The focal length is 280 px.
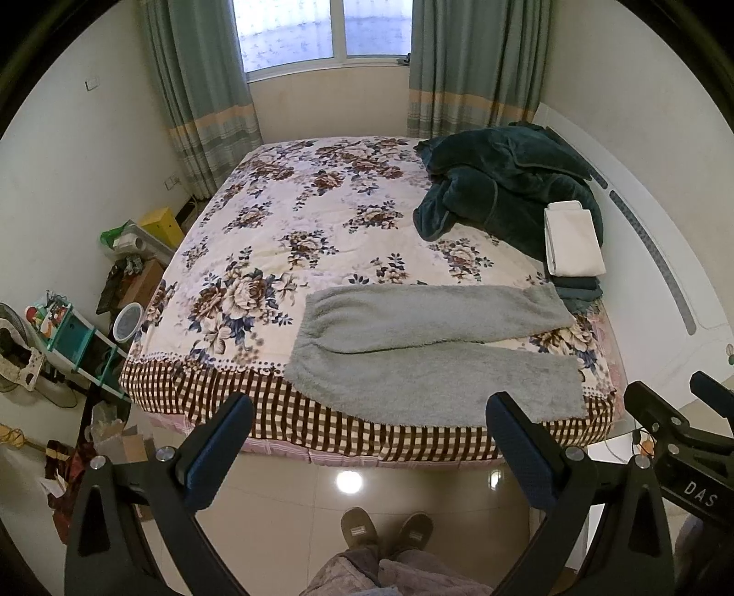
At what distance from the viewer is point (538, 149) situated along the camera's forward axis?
0.841 meters

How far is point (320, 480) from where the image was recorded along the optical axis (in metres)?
0.973

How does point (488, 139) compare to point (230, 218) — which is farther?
point (230, 218)

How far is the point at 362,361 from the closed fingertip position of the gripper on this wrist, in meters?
0.622

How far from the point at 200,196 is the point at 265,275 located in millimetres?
1787

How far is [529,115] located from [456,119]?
0.523 metres

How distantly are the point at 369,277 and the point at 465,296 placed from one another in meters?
0.322

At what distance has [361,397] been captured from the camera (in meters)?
0.676

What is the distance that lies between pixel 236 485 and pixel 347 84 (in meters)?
2.335

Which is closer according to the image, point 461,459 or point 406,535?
point 461,459

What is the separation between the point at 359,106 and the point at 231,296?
1.542 metres

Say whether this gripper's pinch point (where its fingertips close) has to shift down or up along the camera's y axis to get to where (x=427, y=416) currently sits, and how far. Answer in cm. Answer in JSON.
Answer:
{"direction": "down", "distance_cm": 22.5}

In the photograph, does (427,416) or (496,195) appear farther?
(496,195)

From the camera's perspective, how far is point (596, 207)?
81.2cm

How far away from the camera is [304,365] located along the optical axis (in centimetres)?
71.6

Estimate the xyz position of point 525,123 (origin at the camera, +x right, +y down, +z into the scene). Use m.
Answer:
(0.982, -1.178, 1.257)

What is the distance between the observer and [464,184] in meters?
0.918

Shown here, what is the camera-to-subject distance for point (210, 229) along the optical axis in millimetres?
1113

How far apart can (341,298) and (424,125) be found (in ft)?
4.762

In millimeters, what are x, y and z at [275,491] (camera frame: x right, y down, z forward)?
(-383, 744, 936)

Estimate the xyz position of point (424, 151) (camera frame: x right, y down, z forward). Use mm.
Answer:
(296, -853, 1305)

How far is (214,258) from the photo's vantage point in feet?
3.258

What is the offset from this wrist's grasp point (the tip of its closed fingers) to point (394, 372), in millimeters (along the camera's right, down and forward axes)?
(67, 125, 596)

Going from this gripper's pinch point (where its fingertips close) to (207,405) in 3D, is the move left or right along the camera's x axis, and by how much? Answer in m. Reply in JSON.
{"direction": "left", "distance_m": 0.463}

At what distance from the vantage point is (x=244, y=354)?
0.757 meters
